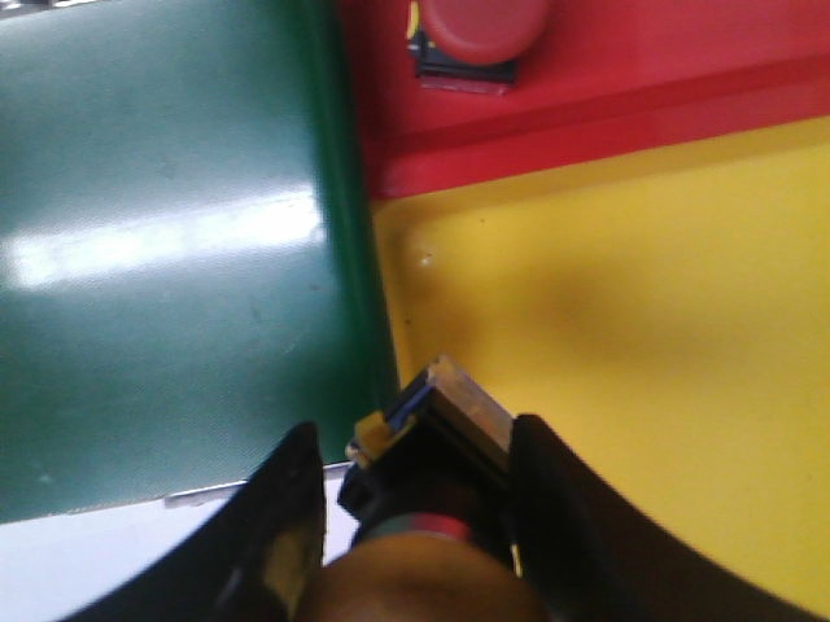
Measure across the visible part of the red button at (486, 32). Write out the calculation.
Actual size: about 3.3 cm
Edges: (426, 32), (541, 32)
Size in the image = 541 - 426 = 115 px
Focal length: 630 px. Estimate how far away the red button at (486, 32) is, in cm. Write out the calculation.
Depth = focal length * actual size / size in the image = 630 * 3.3 / 115 = 18.1 cm
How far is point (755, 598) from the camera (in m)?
0.063
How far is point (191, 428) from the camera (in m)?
0.205
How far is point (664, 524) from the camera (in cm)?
29.0
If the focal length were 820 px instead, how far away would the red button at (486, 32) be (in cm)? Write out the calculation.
Depth = focal length * actual size / size in the image = 820 * 3.3 / 115 = 23.5 cm
